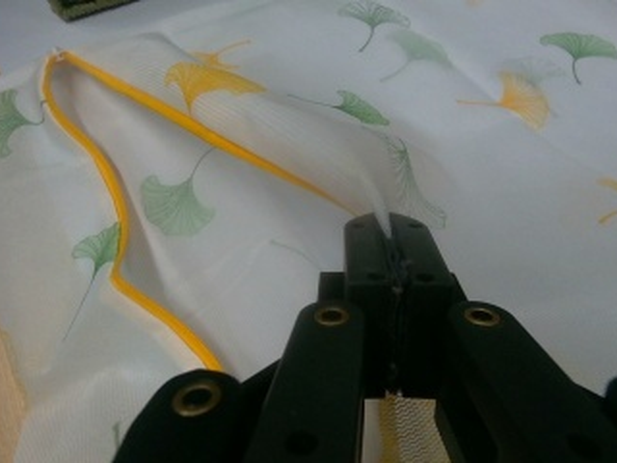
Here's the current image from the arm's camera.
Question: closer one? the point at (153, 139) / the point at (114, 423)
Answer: point at (114, 423)

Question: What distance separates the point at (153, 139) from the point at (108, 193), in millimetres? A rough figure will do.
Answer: 40

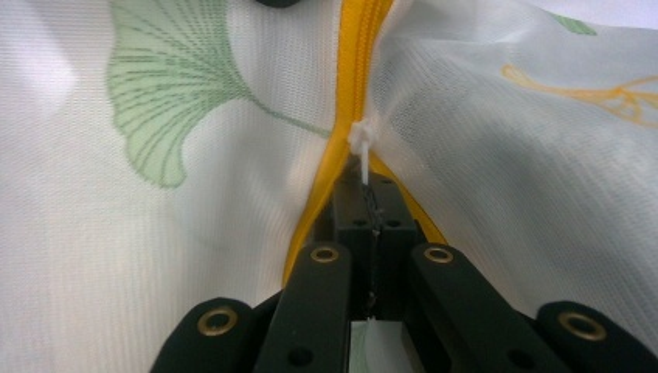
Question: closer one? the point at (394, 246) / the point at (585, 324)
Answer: point at (585, 324)

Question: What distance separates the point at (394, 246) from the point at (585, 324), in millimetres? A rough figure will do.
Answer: 36

